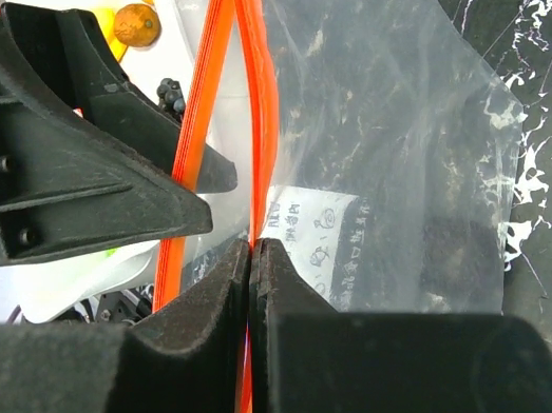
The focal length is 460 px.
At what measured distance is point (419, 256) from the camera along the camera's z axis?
0.360 meters

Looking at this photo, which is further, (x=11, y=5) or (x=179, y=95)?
(x=179, y=95)

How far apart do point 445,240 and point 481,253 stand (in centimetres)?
2.7

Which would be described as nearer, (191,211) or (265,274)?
(265,274)

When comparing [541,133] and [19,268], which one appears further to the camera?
[19,268]

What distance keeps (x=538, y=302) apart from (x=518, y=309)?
0.045ft

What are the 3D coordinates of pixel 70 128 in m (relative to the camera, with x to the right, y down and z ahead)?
(-0.075, -0.029, 0.165)

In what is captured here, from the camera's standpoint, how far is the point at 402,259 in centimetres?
36.6

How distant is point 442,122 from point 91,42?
26.0 cm

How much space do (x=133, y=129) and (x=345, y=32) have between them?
0.795 ft

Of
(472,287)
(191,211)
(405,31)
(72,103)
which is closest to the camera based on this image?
(191,211)

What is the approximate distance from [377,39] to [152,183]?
0.283 metres

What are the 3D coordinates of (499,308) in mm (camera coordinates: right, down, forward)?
(161, 73, 328)

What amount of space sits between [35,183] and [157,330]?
123mm

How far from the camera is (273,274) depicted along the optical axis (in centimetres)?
10.9

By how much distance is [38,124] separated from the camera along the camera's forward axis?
0.551 ft

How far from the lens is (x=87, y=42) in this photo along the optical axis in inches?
8.76

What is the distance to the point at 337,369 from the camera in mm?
32

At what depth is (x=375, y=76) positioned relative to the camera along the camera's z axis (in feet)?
1.265

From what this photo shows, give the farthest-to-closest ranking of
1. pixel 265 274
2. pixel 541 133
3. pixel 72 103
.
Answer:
pixel 541 133, pixel 72 103, pixel 265 274

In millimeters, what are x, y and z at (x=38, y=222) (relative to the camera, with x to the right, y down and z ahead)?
(-93, 6, 179)

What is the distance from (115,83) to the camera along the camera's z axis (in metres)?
0.225

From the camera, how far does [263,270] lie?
11.1 cm
